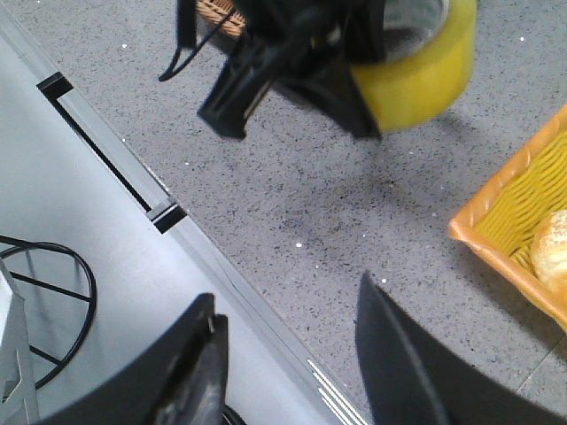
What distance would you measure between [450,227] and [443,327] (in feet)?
0.279

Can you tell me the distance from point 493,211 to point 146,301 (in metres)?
1.141

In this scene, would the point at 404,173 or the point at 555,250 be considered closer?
the point at 555,250

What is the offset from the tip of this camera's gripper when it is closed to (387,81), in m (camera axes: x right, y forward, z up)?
(0.057, 0.130, 0.100)

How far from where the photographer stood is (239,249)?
0.364 m

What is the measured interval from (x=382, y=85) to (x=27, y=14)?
542 millimetres

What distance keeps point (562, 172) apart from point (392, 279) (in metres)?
0.145

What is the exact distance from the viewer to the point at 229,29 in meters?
0.412

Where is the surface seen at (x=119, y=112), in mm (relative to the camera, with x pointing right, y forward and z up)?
(-171, 465, 96)

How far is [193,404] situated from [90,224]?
4.796 ft

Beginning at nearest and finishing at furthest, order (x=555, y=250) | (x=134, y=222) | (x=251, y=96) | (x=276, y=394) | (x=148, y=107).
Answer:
(x=251, y=96) → (x=555, y=250) → (x=148, y=107) → (x=276, y=394) → (x=134, y=222)

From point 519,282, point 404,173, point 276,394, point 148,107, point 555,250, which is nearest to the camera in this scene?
point 519,282

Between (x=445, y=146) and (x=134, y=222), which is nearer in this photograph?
(x=445, y=146)

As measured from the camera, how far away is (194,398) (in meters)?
0.084

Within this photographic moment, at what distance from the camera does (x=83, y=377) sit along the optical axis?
1.174 m

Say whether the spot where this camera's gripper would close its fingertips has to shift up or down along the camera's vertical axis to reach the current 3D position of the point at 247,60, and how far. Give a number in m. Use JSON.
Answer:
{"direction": "up", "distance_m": 0.103}

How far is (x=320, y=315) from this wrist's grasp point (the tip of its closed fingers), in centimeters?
22.0

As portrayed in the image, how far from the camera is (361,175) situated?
0.387m

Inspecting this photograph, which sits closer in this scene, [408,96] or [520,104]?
[408,96]

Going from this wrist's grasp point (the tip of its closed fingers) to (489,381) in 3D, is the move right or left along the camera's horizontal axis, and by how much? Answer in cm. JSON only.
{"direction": "right", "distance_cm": 3.1}

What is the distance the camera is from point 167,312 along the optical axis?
1236 mm

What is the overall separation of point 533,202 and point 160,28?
442mm

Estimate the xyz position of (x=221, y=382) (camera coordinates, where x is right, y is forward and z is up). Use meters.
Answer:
(-0.014, 0.107, -0.044)

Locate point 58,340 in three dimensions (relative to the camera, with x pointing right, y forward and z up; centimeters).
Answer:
(-61.9, 123.1, -38.6)

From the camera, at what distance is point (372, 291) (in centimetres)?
10.6

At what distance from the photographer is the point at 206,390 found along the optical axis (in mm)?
93

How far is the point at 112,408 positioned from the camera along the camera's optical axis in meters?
0.065
